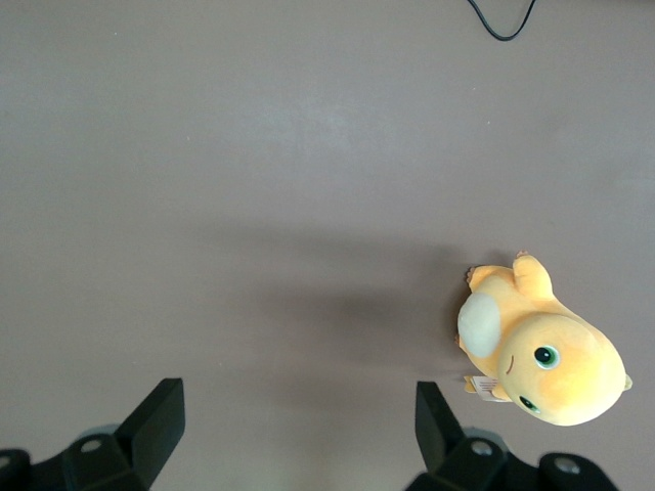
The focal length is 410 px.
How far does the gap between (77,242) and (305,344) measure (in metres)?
0.352

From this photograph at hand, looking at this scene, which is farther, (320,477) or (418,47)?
(320,477)

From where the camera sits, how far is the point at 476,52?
0.529 meters

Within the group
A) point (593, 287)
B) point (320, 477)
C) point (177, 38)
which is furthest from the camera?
point (320, 477)

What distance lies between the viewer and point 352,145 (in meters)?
0.547

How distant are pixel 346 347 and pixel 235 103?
37.8cm

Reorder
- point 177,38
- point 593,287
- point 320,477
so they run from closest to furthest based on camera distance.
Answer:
1. point 177,38
2. point 593,287
3. point 320,477

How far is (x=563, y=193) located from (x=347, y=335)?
0.362 meters

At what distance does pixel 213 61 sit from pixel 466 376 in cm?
57.2

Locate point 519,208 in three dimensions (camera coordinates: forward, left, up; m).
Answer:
(0.564, -0.257, 0.048)

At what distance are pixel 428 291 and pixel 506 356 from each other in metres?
0.162

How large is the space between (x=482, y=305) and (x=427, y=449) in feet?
1.364

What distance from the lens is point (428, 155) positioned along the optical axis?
0.550 m

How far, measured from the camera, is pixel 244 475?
646 mm

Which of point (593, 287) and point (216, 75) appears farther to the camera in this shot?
point (593, 287)

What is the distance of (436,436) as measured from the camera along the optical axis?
11.5 centimetres

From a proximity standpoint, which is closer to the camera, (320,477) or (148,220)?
(148,220)

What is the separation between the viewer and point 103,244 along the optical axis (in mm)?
572

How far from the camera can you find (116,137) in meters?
0.543

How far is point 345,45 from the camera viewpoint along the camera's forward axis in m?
0.526

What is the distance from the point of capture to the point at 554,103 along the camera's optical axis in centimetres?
54.4

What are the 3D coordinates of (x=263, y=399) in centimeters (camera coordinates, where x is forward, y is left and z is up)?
(62.3, 10.7, -24.0)

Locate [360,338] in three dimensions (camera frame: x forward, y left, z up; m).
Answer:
(0.606, -0.040, -0.143)
